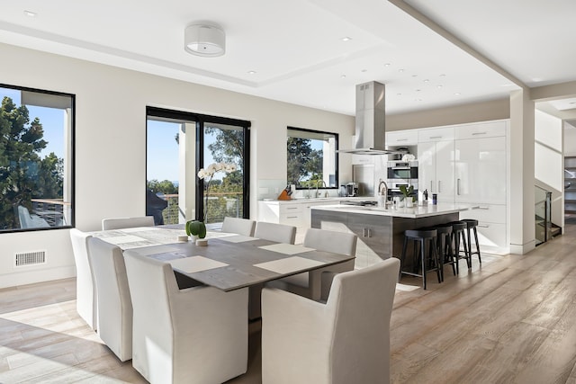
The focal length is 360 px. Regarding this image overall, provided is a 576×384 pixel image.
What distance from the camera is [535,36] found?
380 centimetres

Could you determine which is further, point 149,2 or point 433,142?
point 433,142

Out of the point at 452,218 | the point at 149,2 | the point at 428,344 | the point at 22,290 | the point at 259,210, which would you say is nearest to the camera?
the point at 428,344

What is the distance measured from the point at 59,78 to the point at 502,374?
16.6 feet

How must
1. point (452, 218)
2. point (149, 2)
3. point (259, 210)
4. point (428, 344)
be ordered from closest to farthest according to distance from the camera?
point (428, 344) < point (149, 2) < point (452, 218) < point (259, 210)

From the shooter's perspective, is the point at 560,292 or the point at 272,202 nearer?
the point at 560,292

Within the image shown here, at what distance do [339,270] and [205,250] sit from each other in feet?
3.19

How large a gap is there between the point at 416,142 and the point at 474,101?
1.21 meters

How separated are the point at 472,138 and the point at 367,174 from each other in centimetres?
229

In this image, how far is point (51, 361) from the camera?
2.35 m

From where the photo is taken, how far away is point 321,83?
5.39 metres

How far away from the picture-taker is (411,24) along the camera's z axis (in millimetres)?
3297

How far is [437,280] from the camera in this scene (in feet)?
14.3

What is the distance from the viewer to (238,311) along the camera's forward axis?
209 cm

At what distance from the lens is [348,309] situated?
1.63 metres

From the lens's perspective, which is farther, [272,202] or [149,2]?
[272,202]

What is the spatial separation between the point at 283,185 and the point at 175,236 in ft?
12.2

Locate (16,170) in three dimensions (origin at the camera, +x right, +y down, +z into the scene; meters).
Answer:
(-3.02, -0.24, 4.03)

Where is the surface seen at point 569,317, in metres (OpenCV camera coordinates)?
(2.45, 1.10, 3.16)

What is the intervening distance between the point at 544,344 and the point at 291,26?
11.3ft

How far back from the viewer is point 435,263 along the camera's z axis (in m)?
4.75

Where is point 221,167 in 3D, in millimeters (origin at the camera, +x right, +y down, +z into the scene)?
(-527, -194, 2889)

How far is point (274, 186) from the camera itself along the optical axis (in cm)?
656
